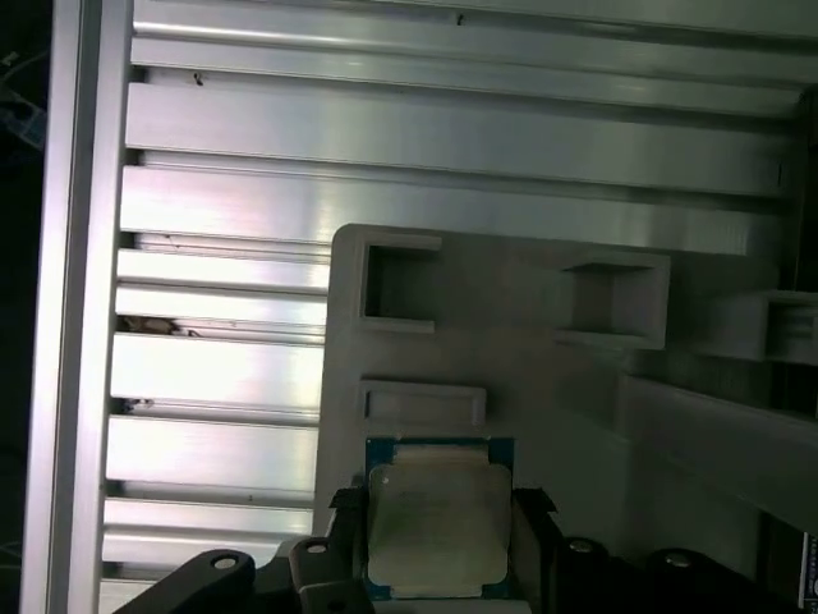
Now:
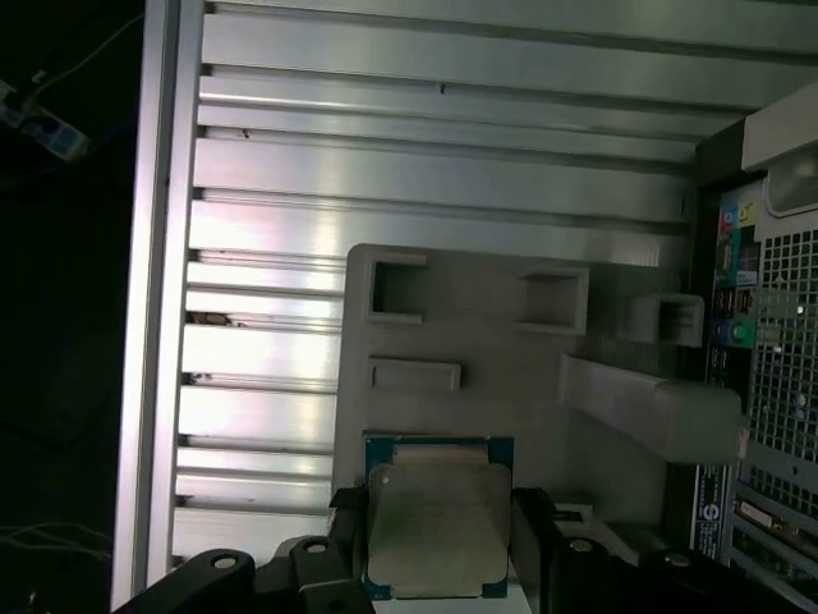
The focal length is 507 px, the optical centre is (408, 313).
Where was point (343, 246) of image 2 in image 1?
[328, 228]
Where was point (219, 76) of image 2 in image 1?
[161, 1]
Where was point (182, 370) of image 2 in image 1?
[111, 393]
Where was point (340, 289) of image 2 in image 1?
[324, 286]
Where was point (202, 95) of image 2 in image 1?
[137, 24]
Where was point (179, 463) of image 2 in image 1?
[107, 519]
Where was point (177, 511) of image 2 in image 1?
[103, 583]
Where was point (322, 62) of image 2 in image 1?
out of view
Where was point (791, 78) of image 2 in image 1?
out of view
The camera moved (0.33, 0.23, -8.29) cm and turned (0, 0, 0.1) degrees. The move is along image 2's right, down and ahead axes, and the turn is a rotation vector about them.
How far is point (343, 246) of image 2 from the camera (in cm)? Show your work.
Same point in image 1: (328, 228)
Lens distortion: small
Without the rotation = (328, 228) rotated by (0, 0, -0.1) degrees = (328, 228)
Parallax in y = 228 - 246 = -18 px
Pixels from centre = 228 - 313 = -85 px
Depth = (focal length * move down - pixels from centre * move ahead) / parallax = (507 * 0.23 - (-85) * (-8.29)) / (-18) = (116.61 - 704.65) / (-18) = -588.04 / (-18) = 32.7 cm
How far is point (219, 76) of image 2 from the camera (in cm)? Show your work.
Same point in image 1: (161, 1)
Lens distortion: small
Without the rotation = (161, 1) rotated by (0, 0, -0.1) degrees = (160, 1)
Parallax in y = 1 - 76 = -75 px
Pixels from centre = 1 - 313 = -312 px
Depth = (focal length * move down - pixels from centre * move ahead) / parallax = (507 * 0.23 - (-312) * (-8.29)) / (-75) = (116.61 - 2586.48) / (-75) = -2469.87 / (-75) = 32.9 cm
